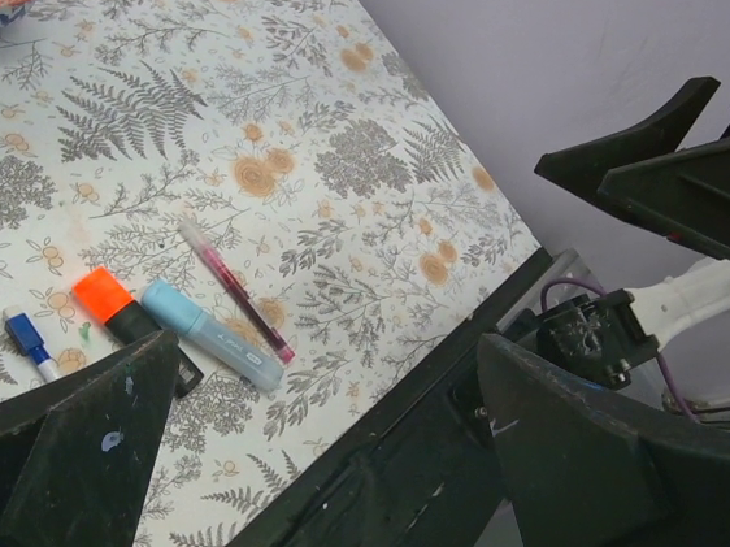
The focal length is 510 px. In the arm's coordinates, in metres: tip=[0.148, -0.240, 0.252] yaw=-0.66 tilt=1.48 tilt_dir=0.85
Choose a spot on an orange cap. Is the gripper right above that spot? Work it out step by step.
Orange cap: at (100, 292)
Spot straight below the gripper: (125, 485)
Gap right in the image ≈ -0.047 m
Gap up in the image ≈ 0.114 m
Image right, in the arm's axes = (cos(yaw), sin(yaw)) = (cos(-0.66), sin(-0.66)) = (0.790, -0.613)
Image up, in the arm's axes = (-sin(yaw), cos(yaw)) = (0.613, 0.790)
Move = gap right * image right + gap up * image up = -0.047 * (0.790, -0.613) + 0.114 * (0.613, 0.790) = (0.033, 0.119) m
New position = tip + move = (0.148, -0.240) + (0.033, 0.119) = (0.181, -0.121) m
Distance to move = sqrt(0.033^2 + 0.119^2) = 0.123 m
Lined up (within 0.02 m)? 0.123 >= 0.02, so no
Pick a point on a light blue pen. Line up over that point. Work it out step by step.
Light blue pen: at (169, 305)
Spot straight below the gripper: (125, 485)
Gap right in the image ≈ -0.001 m
Gap up in the image ≈ 0.117 m
Image right, in the arm's axes = (cos(yaw), sin(yaw)) = (cos(-0.66), sin(-0.66)) = (0.790, -0.613)
Image up, in the arm's axes = (-sin(yaw), cos(yaw)) = (0.613, 0.790)
Move = gap right * image right + gap up * image up = -0.001 * (0.790, -0.613) + 0.117 * (0.613, 0.790) = (0.071, 0.093) m
New position = tip + move = (0.148, -0.240) + (0.071, 0.093) = (0.219, -0.147) m
Distance to move = sqrt(0.071^2 + 0.093^2) = 0.117 m
Lined up before the move (within 0.02 m)? 0.117 >= 0.02, so no
